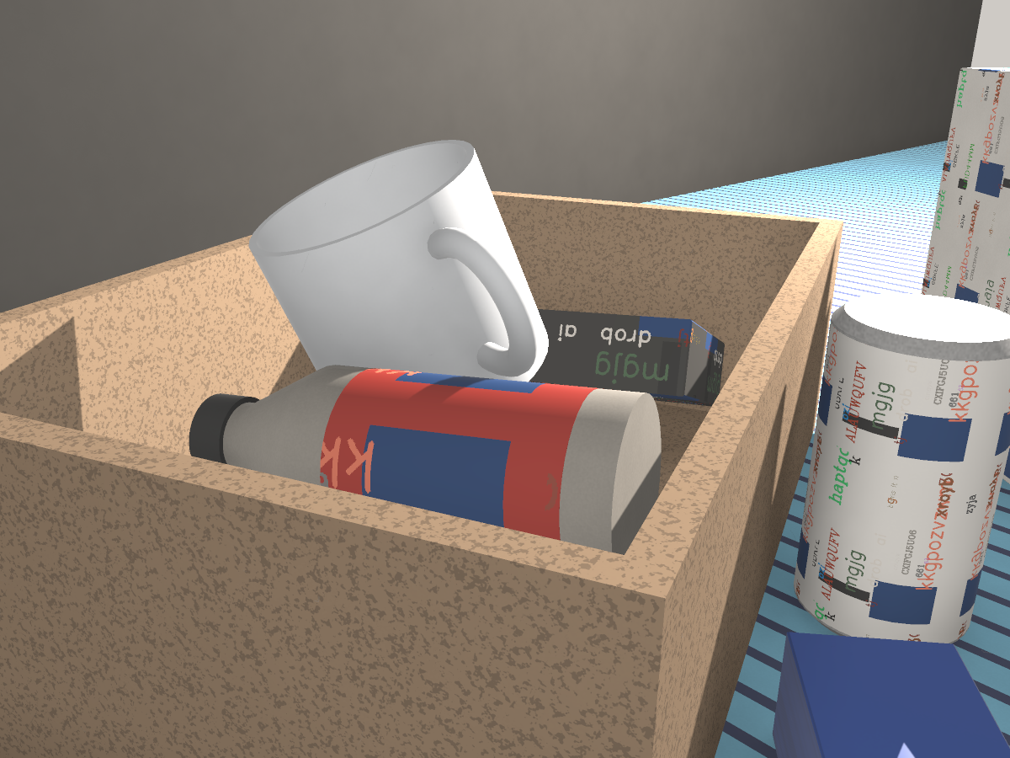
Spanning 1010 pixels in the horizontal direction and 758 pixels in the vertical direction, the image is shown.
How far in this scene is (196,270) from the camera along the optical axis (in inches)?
15.90

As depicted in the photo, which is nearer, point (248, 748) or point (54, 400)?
point (248, 748)

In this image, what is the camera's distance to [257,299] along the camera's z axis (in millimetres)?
446

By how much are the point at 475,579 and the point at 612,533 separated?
0.251 ft

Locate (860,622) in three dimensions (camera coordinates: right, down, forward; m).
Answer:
(0.131, 0.090, 0.344)

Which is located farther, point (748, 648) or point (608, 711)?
point (748, 648)

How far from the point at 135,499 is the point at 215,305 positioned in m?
0.211

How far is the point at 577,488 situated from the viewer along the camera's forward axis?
0.257m

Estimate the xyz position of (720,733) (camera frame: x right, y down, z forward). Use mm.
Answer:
(70, 115, 301)

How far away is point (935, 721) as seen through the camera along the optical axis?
0.254 meters

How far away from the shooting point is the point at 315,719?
221 mm

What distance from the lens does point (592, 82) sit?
1.067m

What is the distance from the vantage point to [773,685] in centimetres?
32.9

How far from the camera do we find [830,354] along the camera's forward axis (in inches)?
13.25

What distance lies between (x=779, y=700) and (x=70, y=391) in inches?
10.83

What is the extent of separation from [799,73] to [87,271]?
1075 millimetres

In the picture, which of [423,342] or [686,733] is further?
[423,342]
